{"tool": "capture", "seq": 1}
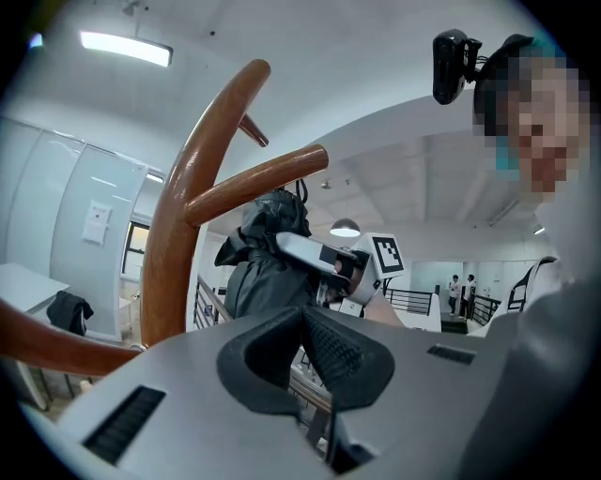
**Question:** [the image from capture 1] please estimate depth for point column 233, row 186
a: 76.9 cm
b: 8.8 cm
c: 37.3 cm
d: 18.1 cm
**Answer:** b

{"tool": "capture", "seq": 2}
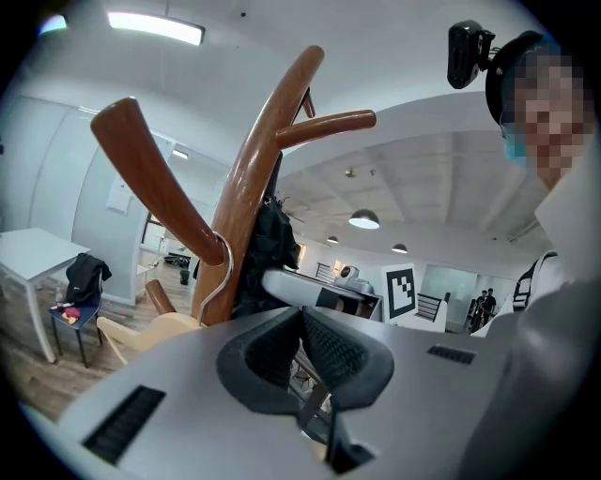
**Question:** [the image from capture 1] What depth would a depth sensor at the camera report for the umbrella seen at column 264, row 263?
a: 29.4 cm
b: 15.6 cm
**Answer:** b

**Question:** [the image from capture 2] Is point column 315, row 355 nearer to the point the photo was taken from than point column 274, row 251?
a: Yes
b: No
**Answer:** a

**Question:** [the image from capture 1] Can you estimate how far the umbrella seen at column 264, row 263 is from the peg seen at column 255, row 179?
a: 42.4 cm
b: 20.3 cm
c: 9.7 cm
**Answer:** c

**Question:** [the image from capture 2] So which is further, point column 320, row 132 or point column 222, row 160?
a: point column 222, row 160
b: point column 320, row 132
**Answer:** a

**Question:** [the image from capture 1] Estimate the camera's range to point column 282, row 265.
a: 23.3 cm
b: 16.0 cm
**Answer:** b

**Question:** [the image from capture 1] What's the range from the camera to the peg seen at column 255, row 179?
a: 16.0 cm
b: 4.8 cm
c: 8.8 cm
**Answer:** c

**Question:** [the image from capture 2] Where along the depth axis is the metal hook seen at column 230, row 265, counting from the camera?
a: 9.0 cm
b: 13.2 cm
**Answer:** a

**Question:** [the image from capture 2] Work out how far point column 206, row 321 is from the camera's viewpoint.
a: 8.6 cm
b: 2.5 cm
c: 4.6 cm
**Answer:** a

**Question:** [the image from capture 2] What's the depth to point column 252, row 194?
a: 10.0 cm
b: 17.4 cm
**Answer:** a

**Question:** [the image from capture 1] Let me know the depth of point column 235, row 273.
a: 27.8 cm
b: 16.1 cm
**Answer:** b

